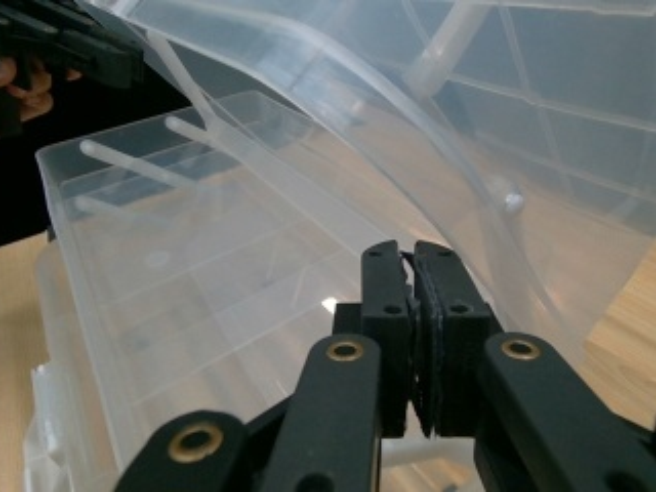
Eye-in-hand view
1. How far is the point at 546,62 beyond the point at 359,435 as seen from the camera? In cm, please.
~4 cm
2. How far is the point at 556,212 beyond the point at 527,429 as seen from the camera? In cm, please.
~6 cm
3. How far is the point at 529,62 beyond the point at 579,439 as seen from the camera? In cm, please.
~4 cm
4. What's the distance from my viewpoint to the point at 538,21? In cm, please.
~9 cm
5. how far between the point at 538,21 and the point at 556,212
In cm, please.
~5 cm
